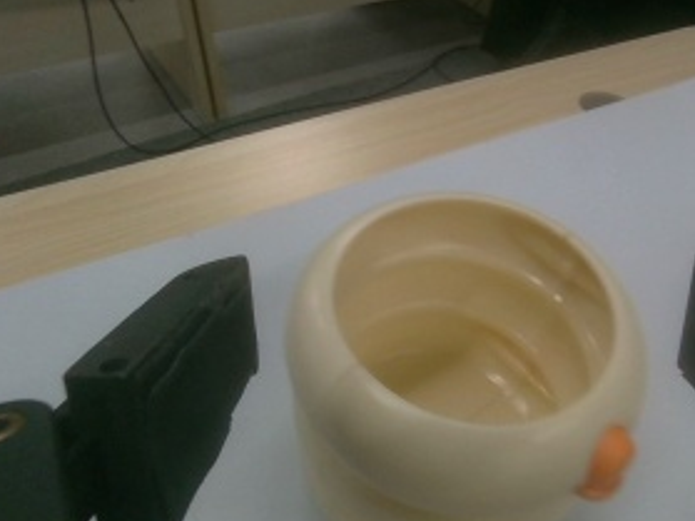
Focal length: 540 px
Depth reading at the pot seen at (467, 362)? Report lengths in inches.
8.0 inches.
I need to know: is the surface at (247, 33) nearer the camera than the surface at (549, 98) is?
No.
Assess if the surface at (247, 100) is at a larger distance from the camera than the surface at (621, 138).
Yes.
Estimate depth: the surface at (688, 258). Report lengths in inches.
11.4 inches.
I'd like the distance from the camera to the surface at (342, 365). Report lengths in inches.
5.4 inches.
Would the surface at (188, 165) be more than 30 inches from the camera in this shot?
No.
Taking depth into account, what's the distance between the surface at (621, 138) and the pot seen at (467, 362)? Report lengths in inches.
9.9 inches.
